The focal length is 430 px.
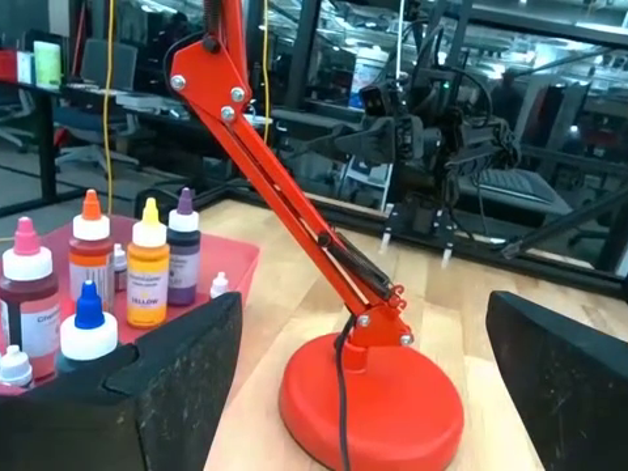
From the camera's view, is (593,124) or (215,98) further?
(593,124)

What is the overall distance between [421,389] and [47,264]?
0.931ft

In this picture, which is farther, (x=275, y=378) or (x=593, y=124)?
(x=593, y=124)

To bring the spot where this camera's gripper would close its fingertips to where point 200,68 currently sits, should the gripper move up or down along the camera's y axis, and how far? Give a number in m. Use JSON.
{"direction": "up", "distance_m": 0.127}

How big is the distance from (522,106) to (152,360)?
10.749ft

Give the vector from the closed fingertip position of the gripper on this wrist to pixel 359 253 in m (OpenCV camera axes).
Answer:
(0.020, -0.007, 0.210)

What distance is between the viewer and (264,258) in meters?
0.582

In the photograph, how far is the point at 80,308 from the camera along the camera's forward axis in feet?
0.764

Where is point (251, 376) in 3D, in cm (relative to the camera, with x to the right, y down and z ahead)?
(-5.1, 11.7, 35.2)

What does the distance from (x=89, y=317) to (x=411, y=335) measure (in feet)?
0.729

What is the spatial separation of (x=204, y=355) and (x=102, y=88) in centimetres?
277.4

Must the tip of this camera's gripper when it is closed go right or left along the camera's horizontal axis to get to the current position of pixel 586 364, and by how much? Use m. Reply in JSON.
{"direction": "right", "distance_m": 0.032}

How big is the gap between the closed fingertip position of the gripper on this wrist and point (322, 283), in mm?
434

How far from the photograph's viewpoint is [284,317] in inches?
17.63

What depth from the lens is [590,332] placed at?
7.9 cm

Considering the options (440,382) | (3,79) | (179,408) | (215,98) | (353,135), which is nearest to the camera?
(179,408)

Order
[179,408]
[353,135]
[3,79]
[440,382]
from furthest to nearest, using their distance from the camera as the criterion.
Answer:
[3,79] → [353,135] → [440,382] → [179,408]

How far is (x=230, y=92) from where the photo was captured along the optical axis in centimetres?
27.9

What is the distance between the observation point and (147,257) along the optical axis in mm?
365

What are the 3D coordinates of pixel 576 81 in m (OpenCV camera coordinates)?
(1.733, -1.016, 2.718)

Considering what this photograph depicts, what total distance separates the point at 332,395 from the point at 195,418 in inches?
9.65

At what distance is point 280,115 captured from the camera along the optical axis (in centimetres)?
117.0

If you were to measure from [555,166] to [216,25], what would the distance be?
3.206 m

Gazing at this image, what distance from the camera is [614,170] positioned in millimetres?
2799

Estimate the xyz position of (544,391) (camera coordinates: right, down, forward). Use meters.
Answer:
(0.045, 0.031, 0.080)

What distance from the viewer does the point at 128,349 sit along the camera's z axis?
2.90 inches
